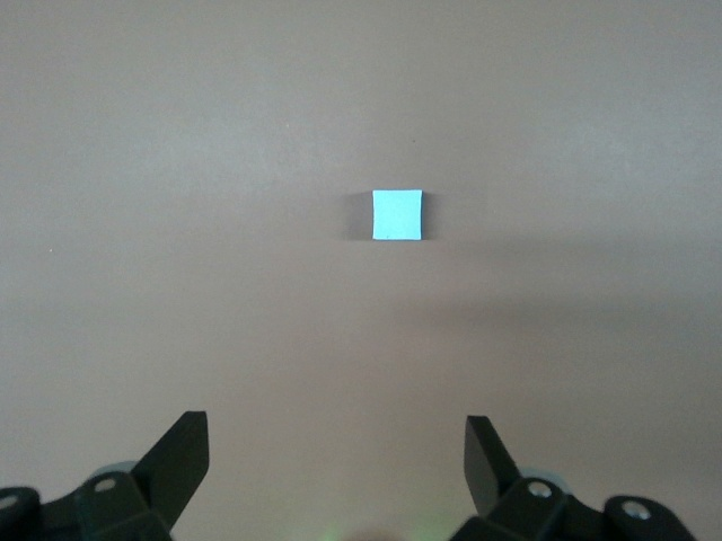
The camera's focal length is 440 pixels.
**Question:** What's the camera's distance to the point at (431, 272) in centimetres?
**Answer:** 60.2 centimetres.

**Question:** What's the distance from my viewpoint to the point at (35, 419) in centimetres?
**Answer:** 66.7 centimetres.

**Question:** Now find how far the point at (35, 419) is from the point at (597, 152). (in centimetres)
**Answer:** 90.0 centimetres.

